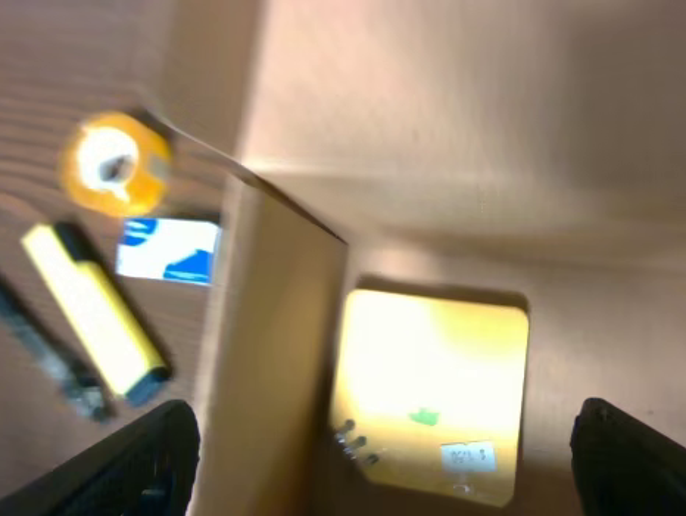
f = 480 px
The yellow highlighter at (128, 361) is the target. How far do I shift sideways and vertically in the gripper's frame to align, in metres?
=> left: 0.126 metres, down: 0.072 metres
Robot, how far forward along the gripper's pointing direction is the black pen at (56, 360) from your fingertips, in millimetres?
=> around 138 millimetres
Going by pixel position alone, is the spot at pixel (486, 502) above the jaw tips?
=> no
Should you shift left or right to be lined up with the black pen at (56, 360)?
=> left
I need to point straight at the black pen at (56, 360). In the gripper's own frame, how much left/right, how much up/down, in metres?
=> left: 0.175 metres, down: 0.083 metres
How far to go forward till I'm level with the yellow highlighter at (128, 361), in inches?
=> around 4.8 inches
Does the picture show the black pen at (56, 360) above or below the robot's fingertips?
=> above
